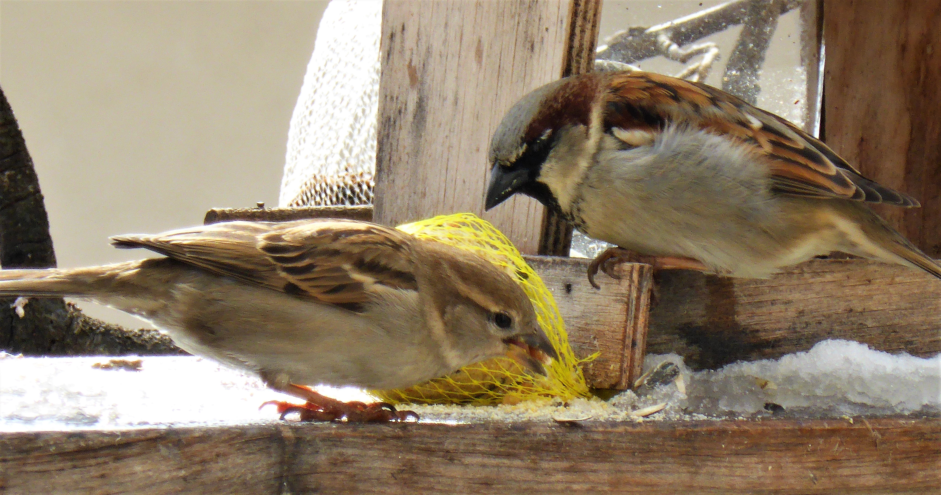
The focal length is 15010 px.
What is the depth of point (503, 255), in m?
3.942
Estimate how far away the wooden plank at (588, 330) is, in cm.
392.0
